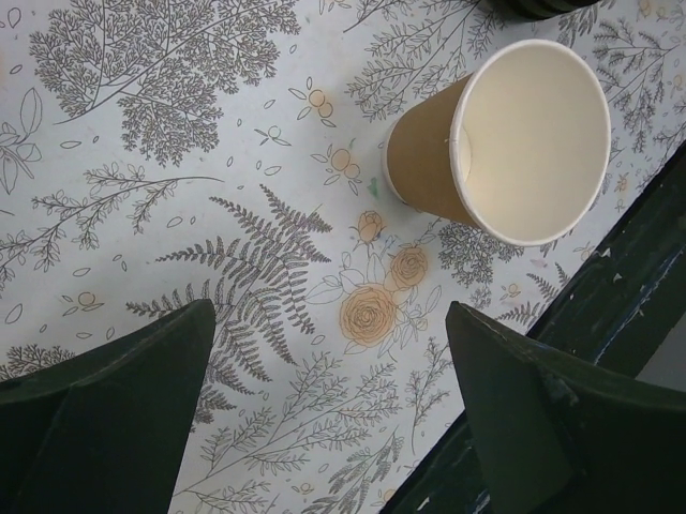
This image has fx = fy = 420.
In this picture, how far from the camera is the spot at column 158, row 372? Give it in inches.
4.1 in

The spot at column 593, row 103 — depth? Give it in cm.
19.3 cm

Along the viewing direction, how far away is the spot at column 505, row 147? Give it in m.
0.249 m

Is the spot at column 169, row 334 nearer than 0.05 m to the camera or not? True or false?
false

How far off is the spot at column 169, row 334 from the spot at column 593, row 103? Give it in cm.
20.5 cm

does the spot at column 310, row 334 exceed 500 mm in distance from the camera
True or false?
false

